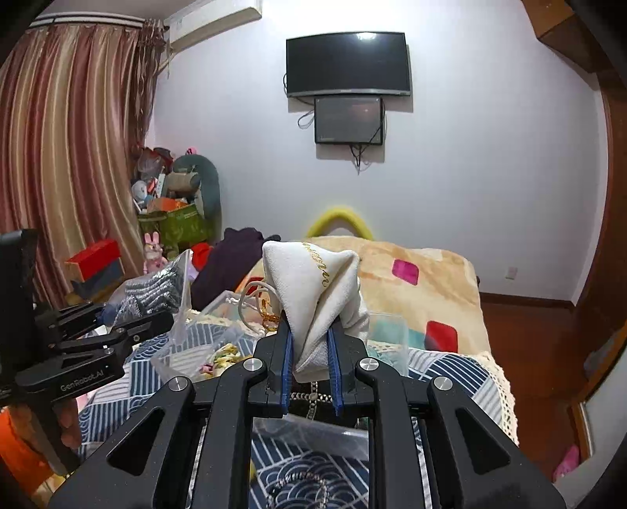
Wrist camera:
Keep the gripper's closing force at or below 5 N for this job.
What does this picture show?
A robot gripper holds a piece of white fabric over a cluttered surface in a room with striped curtains and a wall-mounted screen.

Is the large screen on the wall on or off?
It looks off.

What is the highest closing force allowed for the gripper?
The closing force may be at most 5 N.

Estimate the camera's range to the point at column 314, row 282.
approx. 10.6 centimetres

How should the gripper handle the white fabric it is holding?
Keep a gentle but steady grip and lift it slowly so it doesn't slip or snag on the things below.

